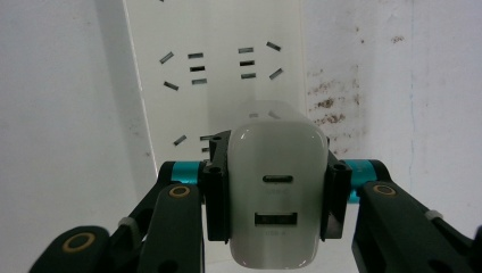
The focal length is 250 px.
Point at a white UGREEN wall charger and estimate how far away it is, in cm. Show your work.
Position in the image: (279, 143)
Endpoints: (230, 184), (323, 184)
Size in the image = 323 − 230 = 93 px
Actual size ≈ 2.9 cm
Depth = focal length × actual size ÷ size in the image = 250 × 2.9 ÷ 93 = 7.8 cm
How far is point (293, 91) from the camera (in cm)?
13.0
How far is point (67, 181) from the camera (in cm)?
15.9
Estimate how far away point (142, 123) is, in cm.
15.5
